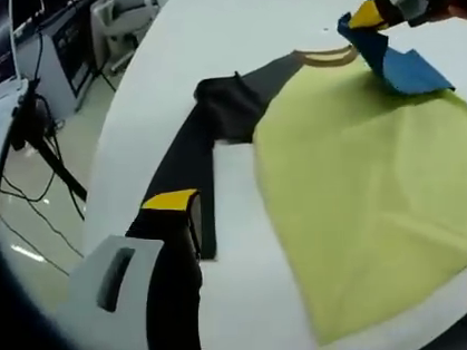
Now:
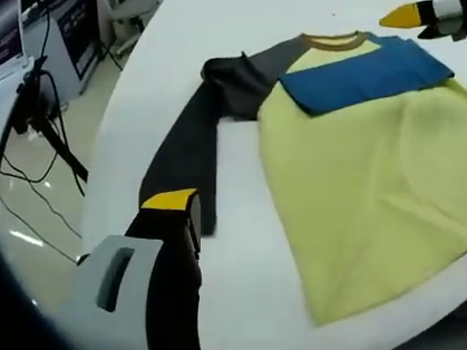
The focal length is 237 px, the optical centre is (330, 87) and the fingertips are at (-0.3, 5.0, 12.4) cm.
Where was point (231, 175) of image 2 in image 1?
[229, 199]
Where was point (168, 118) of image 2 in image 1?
[164, 140]
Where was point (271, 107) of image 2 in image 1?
[266, 128]
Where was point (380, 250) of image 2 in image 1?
[381, 267]
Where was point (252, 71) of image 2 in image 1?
[246, 92]
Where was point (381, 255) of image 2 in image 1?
[383, 273]
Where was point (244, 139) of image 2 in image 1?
[240, 162]
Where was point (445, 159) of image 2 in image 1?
[443, 173]
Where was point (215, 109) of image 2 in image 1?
[210, 132]
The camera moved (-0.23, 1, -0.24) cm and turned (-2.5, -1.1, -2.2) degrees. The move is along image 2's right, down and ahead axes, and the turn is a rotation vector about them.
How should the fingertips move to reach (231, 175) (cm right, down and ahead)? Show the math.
Same point in image 1: (229, 199)
Lens distortion: too large to triangulate
Estimated depth ≈ 22.3 cm
Right of the camera ≈ -10.5 cm
Down from the camera ≈ 9.3 cm
From the fingertips = (right, down, depth) - fingertips = (-10.5, 9.3, 22.3) - (-0.3, 5.0, 12.4) = (-10.2, 4.3, 9.9) cm
Would closing now pinch that exact spot? no
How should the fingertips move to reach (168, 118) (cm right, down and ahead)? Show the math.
Same point in image 1: (164, 140)
Lens distortion: too large to triangulate
Estimated depth ≈ 26.3 cm
Right of the camera ≈ -21.8 cm
Down from the camera ≈ 4.1 cm
From the fingertips = (right, down, depth) - fingertips = (-21.8, 4.1, 26.3) - (-0.3, 5.0, 12.4) = (-21.5, -0.9, 13.9) cm
Would closing now pinch that exact spot? no
